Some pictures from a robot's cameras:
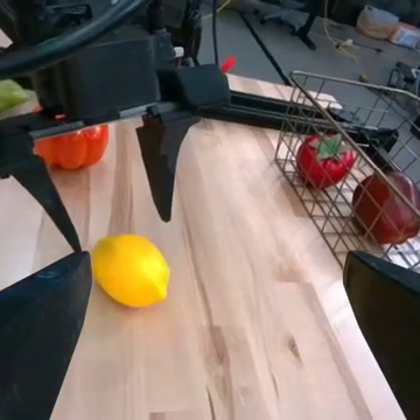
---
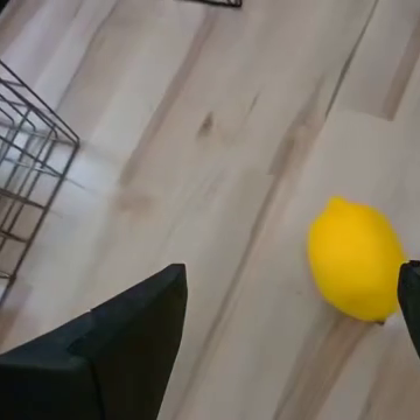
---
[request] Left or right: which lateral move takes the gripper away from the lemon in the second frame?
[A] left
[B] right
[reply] A
